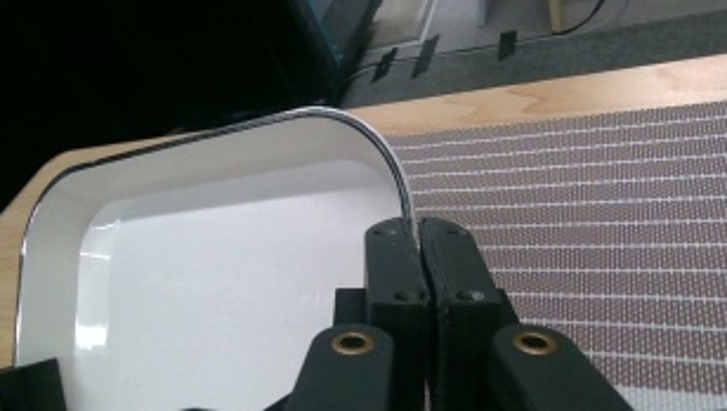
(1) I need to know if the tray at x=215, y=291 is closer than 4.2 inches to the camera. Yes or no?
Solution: no
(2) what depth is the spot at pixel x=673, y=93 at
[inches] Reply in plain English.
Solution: Around 10.4 inches.
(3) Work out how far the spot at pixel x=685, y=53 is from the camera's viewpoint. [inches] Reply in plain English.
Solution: Maybe 46.3 inches.
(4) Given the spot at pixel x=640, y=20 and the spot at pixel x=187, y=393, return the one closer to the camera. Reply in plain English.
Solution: The spot at pixel x=187, y=393 is closer to the camera.
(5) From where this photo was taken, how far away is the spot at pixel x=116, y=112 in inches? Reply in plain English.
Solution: About 50.4 inches from the camera.
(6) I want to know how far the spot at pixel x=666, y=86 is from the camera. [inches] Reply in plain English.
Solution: It's roughly 10.6 inches from the lens.
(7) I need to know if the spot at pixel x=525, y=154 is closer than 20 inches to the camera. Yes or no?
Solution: yes
